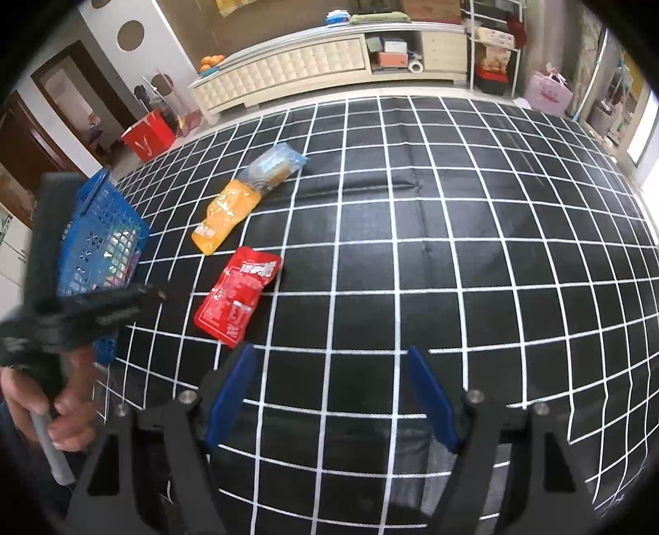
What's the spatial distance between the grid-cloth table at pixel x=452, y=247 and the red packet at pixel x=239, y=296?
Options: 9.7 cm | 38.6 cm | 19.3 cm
19.3 cm
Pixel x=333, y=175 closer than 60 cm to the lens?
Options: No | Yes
Yes
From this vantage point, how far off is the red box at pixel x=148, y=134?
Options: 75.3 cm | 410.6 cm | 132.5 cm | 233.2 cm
132.5 cm
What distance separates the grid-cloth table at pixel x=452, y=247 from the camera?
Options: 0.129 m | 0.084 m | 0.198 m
0.198 m
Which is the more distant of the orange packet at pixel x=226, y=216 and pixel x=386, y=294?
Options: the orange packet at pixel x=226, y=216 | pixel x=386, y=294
the orange packet at pixel x=226, y=216
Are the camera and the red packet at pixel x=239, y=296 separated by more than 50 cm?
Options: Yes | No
No
